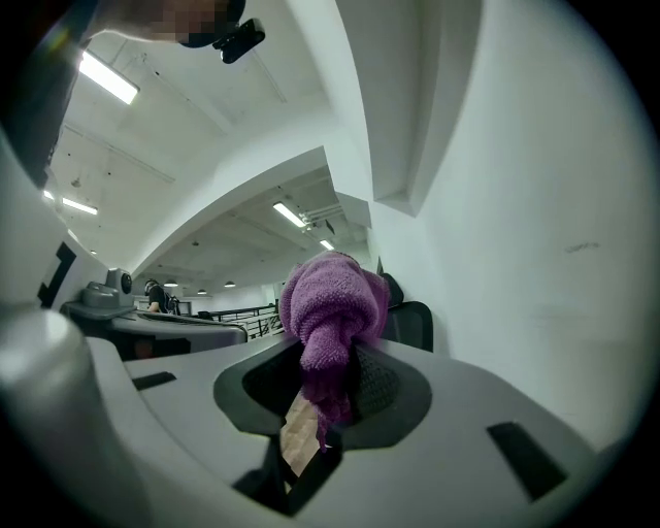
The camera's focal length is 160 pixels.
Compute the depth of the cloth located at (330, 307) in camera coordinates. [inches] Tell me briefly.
Around 3.5 in.
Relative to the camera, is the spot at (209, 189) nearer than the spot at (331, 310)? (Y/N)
N
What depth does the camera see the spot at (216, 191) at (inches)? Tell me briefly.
About 52.9 in from the camera.
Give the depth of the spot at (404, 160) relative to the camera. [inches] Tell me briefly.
19.6 in.
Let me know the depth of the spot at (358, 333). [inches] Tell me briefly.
Close to 3.7 in.
